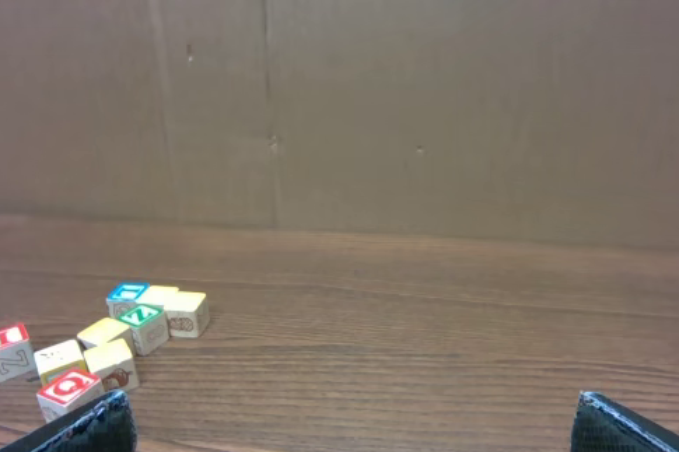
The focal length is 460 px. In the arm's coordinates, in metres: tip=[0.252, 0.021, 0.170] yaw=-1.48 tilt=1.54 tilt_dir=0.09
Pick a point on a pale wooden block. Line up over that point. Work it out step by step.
Pale wooden block: at (7, 349)
Where the gripper would land: below the image
Offset right in the image ~ -0.272 m
Offset up in the image ~ 0.212 m
Image right, in the arm's axes = (cos(yaw), sin(yaw)) = (cos(-1.48), sin(-1.48)) = (0.091, -0.996)
Image up, in the arm's axes = (-sin(yaw), cos(yaw)) = (0.996, 0.091)
Move = offset right * image right + offset up * image up = -0.272 * (0.091, -0.996) + 0.212 * (0.996, 0.091) = (0.186, 0.290) m
New position = tip + move = (0.252, 0.021) + (0.186, 0.290) = (0.438, 0.311) m
Length of the move = sqrt(0.186**2 + 0.290**2) = 0.345 m
Lined up to begin with (within 0.02 m)? 0.345 >= 0.02, so no
